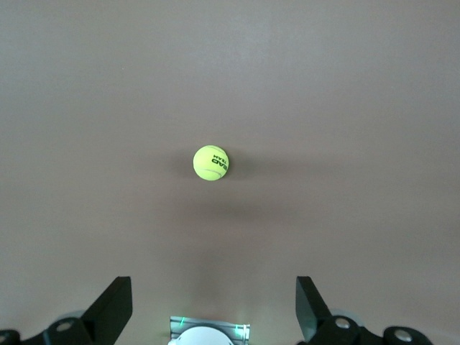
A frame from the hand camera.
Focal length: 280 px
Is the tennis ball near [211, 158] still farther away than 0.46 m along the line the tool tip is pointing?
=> no
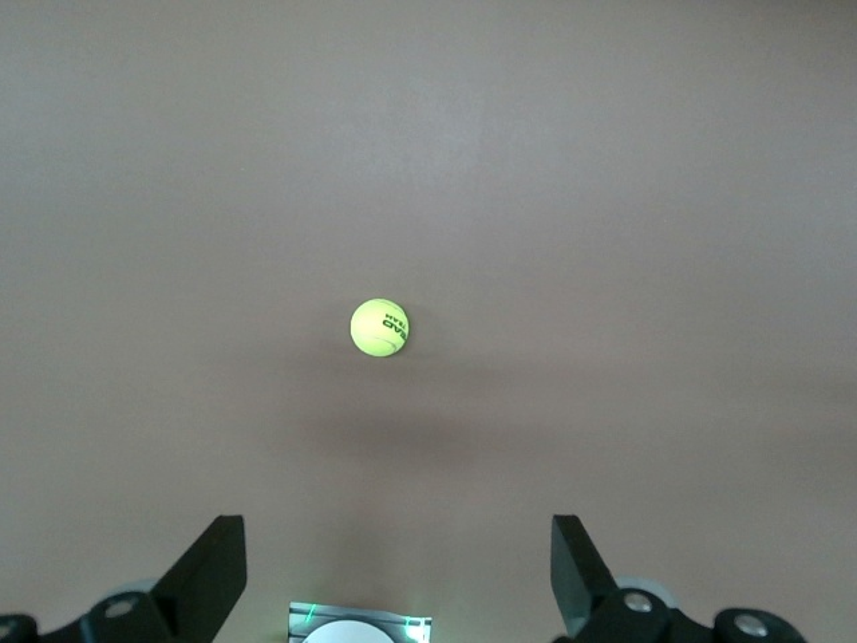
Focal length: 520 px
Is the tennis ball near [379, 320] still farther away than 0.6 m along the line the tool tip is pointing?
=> no
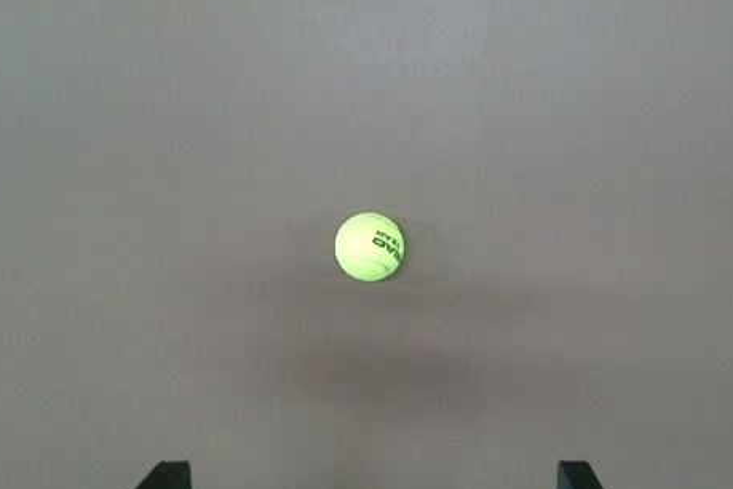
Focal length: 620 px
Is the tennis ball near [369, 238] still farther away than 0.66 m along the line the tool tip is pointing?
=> no
